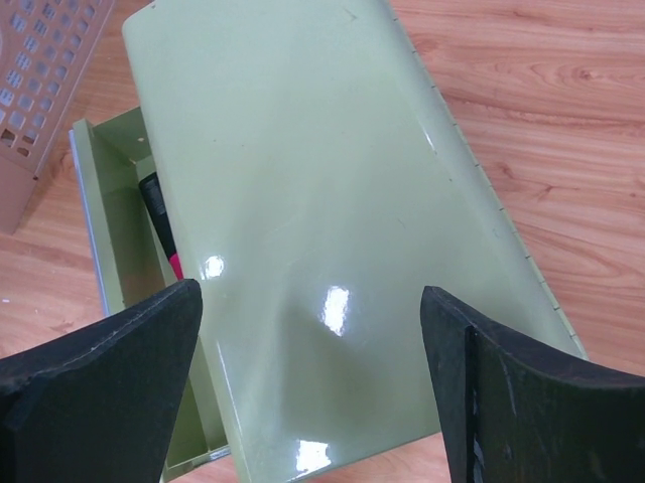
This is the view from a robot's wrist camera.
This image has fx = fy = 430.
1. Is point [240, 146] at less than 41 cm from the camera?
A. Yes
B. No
A
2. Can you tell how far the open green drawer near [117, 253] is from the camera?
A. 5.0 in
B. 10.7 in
B
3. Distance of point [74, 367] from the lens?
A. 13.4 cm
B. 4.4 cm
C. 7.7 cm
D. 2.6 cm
C
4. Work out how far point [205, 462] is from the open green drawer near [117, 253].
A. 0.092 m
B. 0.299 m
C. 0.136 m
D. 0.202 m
C
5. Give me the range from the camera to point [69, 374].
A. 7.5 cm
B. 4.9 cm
A
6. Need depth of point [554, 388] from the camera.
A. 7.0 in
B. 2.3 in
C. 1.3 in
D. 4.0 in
B
